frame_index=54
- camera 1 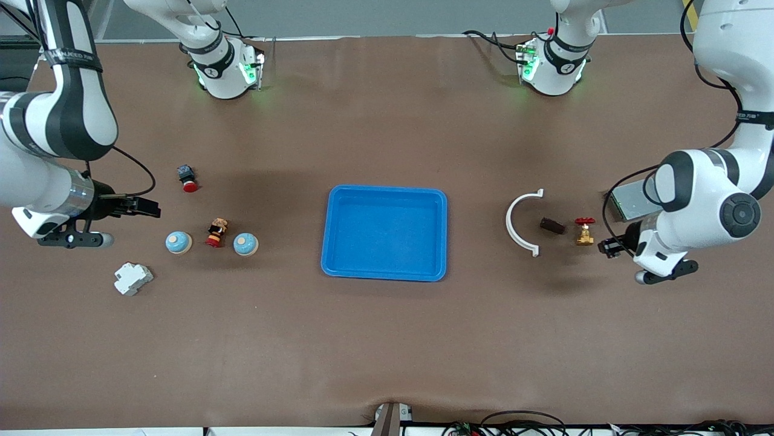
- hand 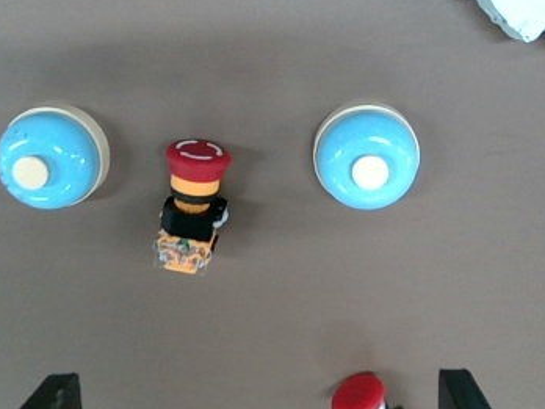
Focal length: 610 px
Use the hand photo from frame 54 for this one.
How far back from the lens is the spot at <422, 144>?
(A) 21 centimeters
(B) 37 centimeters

B

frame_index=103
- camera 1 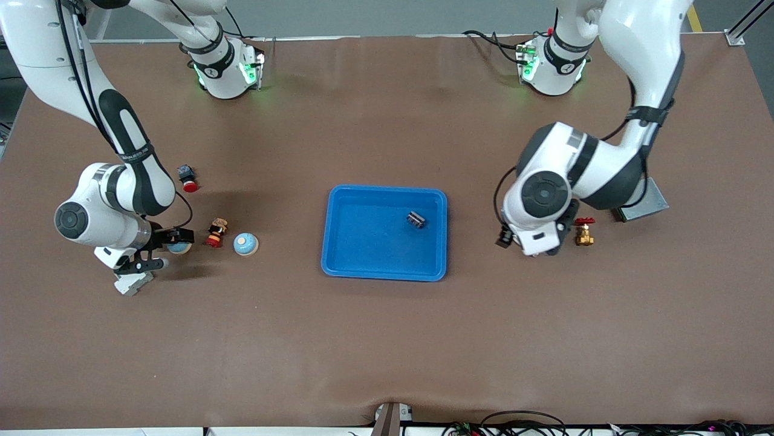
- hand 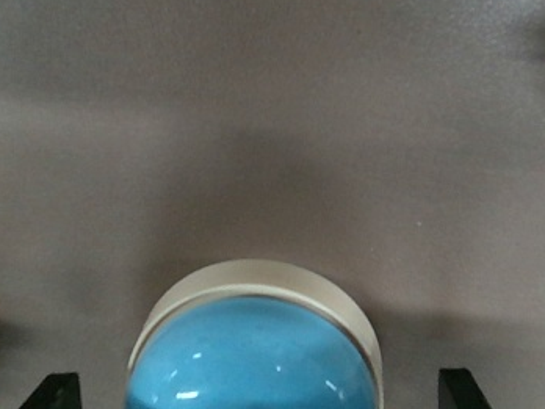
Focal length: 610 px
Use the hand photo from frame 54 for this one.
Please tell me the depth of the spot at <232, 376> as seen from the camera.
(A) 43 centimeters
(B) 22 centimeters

A

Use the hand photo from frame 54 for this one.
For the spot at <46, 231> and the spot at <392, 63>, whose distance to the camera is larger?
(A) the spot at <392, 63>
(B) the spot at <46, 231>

B

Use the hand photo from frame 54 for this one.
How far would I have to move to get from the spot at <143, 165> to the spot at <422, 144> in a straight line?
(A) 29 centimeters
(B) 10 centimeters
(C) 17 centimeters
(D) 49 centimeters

C

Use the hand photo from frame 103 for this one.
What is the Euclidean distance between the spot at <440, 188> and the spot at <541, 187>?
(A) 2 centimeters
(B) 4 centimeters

A

